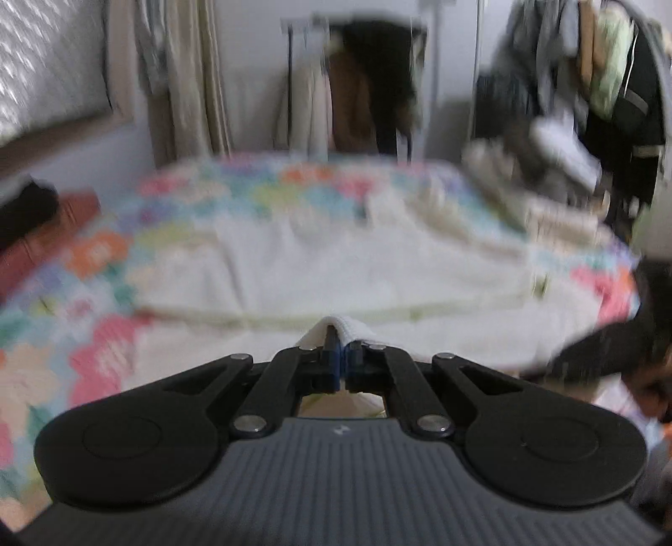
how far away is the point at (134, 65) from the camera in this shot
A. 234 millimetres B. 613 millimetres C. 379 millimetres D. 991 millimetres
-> D.
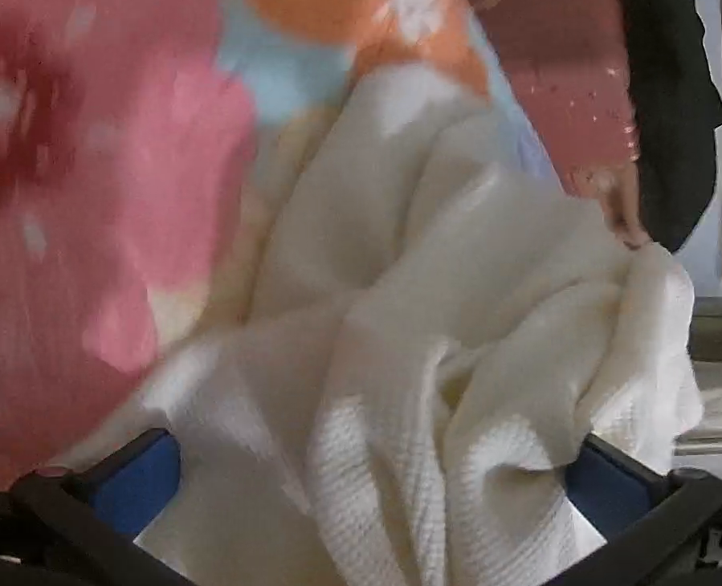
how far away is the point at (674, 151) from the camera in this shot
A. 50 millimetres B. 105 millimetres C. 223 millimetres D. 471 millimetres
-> D.
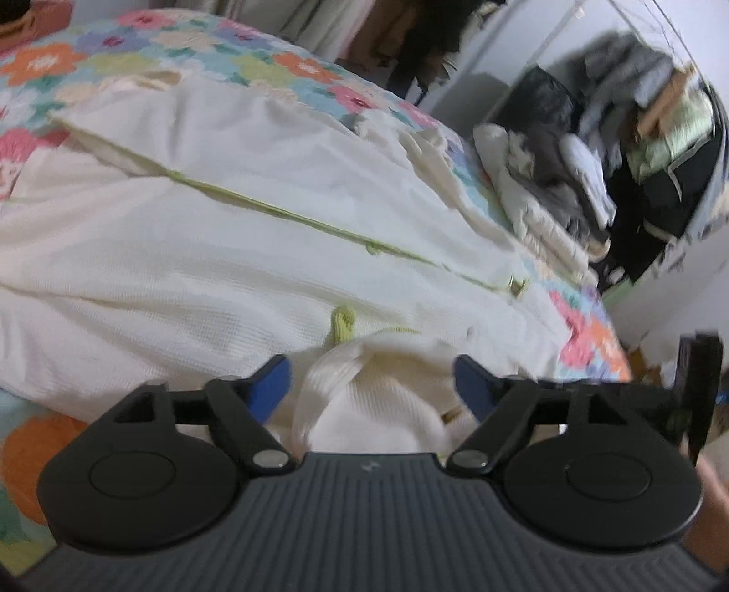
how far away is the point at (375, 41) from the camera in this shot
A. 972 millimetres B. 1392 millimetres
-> A.
